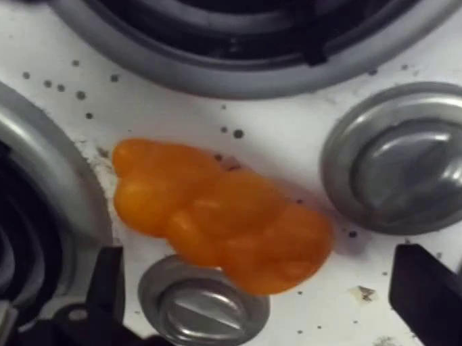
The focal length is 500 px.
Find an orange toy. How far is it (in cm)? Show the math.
Location: (232, 224)
Endpoints: (113, 162), (319, 266)
Size in the image = √((319 − 113)² + (266 − 162)²) = 231 px
Real size ≈ 7.6 cm
Depth = focal length × real size ÷ size in the image = 500 × 7.6 ÷ 231 = 16.5 cm
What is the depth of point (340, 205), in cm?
16.6
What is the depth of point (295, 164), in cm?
16.5
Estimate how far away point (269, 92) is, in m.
0.141
